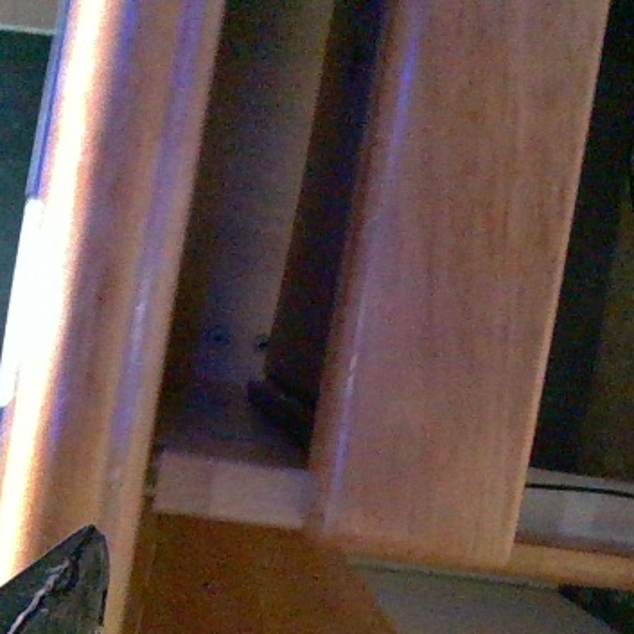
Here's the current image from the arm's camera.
Operator: How far does the arm still need to advance before the fingertips are even with the wooden board at pixel (491, 47)?
Robot: ~81 millimeters
Operator: What lateral and vertical jog brings the TCP onto the line toward the wooden board at pixel (491, 47)?
Robot: Right: 24 millimeters, then up: 60 millimeters
